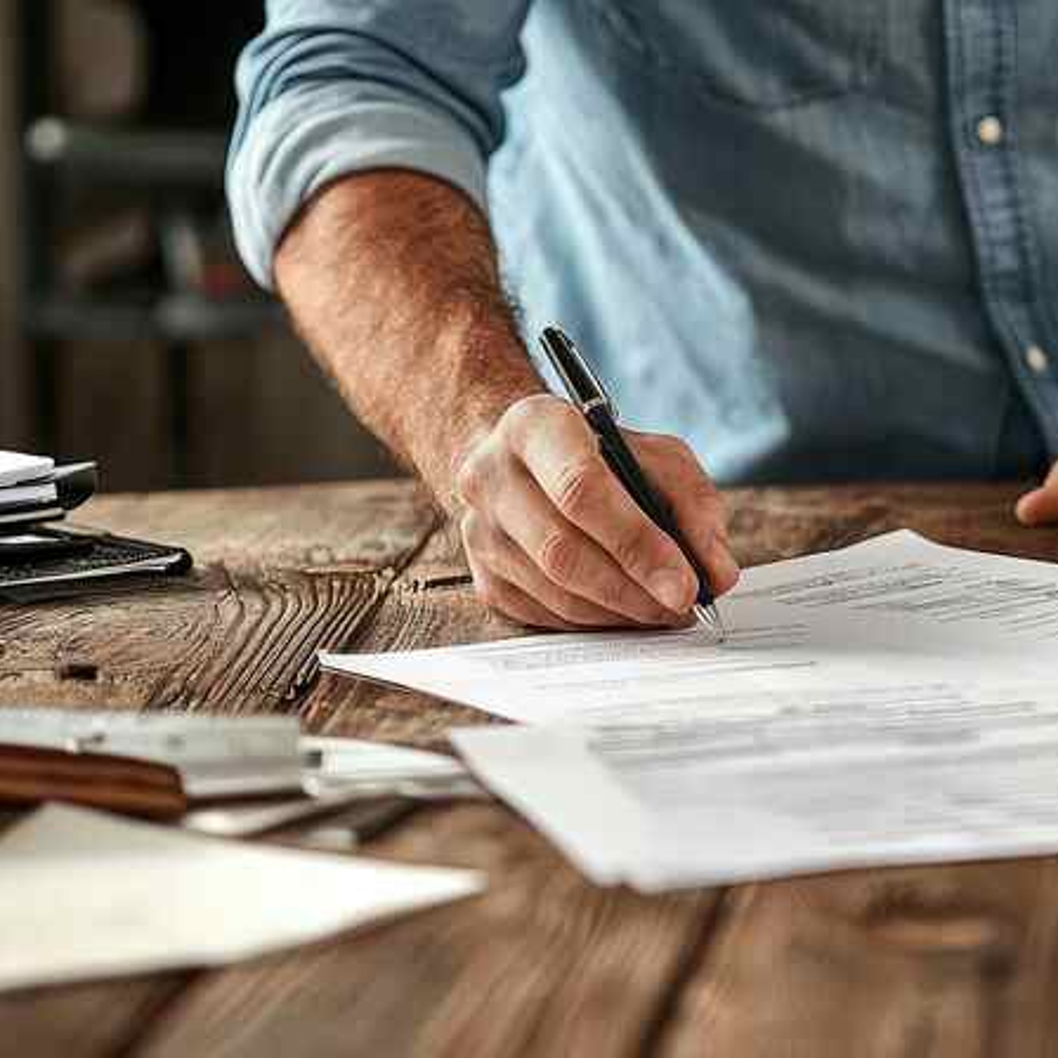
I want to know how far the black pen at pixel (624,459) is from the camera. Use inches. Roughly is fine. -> Approx. 54 inches.
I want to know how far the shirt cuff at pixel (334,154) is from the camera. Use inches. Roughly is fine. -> Approx. 68 inches.
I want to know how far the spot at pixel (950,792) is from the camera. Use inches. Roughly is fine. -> Approx. 44 inches.
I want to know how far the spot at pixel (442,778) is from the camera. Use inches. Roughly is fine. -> Approx. 45 inches.
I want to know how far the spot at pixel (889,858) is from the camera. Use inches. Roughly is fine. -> Approx. 43 inches.
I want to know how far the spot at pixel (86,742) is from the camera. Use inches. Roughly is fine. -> Approx. 46 inches.
